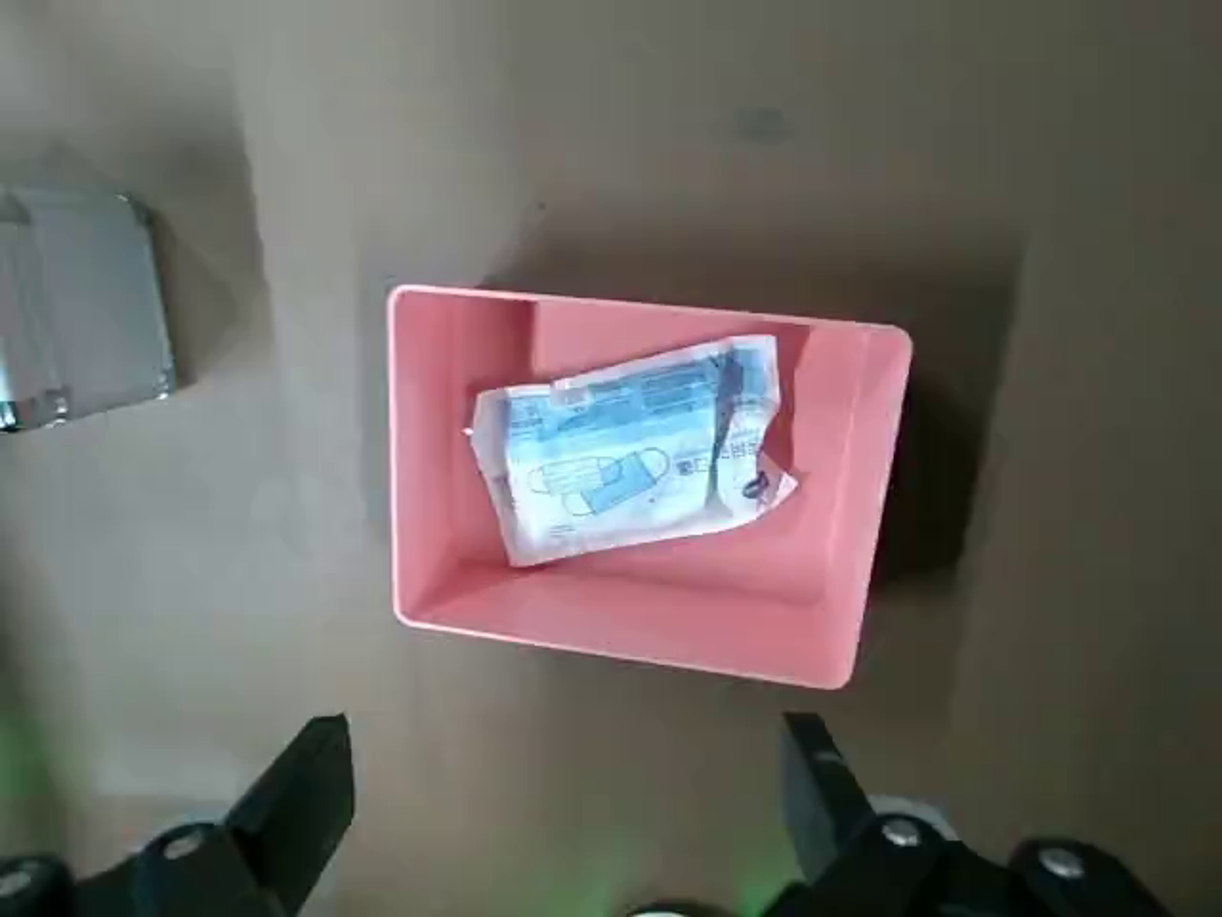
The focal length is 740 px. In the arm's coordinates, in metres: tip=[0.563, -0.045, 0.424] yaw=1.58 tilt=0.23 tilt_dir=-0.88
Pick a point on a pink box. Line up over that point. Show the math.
Pink box: pixel (650, 644)
Going straight down, the gripper lands at: (699, 399)
Offset right in the image ≈ -0.028 m
Offset up in the image ≈ -0.166 m
Image right, in the arm's axes = (cos(yaw), sin(yaw)) = (cos(1.58), sin(1.58)) = (-0.009, 1.000)
Image up, in the arm's axes = (-sin(yaw), cos(yaw)) = (-1.000, -0.009)
Move = offset right · image right + offset up · image up = -0.028 · (-0.009, 1.000) + (-0.166) · (-1.000, -0.009) = (0.166, -0.027) m
Goal = tip + move = (0.563, -0.045) + (0.166, -0.027) = (0.729, -0.072) m
Distance to move = √(0.166² + (-0.027)²) = 0.168 m
Lined up to begin with (within 0.02 m)? 0.168 ≥ 0.02, so no
